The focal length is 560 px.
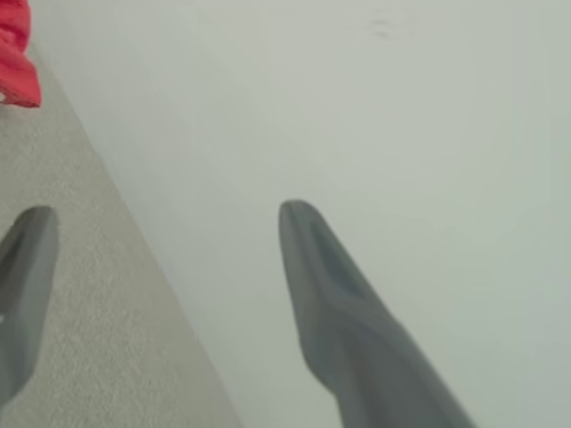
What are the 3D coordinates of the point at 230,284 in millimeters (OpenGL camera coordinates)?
(-69, -87, -701)

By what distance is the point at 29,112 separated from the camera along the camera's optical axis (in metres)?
0.323

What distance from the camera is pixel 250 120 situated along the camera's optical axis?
0.601 m

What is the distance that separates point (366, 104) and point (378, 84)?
0.94 inches

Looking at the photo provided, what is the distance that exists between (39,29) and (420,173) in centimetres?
43.5

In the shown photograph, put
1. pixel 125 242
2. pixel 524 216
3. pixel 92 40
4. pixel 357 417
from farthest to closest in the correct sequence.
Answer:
pixel 524 216
pixel 92 40
pixel 125 242
pixel 357 417

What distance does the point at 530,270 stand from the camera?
27.69 inches

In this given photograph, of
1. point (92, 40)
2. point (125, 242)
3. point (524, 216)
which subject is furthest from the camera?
point (524, 216)

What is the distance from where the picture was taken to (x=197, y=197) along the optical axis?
64.2 centimetres

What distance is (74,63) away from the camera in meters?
0.562

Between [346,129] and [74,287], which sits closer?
[74,287]

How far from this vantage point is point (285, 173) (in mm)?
632

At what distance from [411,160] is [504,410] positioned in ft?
1.296

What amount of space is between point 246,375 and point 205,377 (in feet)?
1.069

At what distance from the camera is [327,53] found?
0.572 metres

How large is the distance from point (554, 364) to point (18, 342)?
808 mm

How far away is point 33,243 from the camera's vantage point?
0.290 ft

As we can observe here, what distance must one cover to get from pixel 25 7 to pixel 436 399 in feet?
0.932

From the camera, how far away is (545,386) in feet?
2.591

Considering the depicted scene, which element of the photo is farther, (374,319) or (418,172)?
(418,172)

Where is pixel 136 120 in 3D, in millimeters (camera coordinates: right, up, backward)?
(-162, 102, -594)

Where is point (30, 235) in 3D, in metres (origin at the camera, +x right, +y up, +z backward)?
(-0.043, -0.004, -0.090)

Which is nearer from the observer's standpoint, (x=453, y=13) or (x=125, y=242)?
(x=125, y=242)
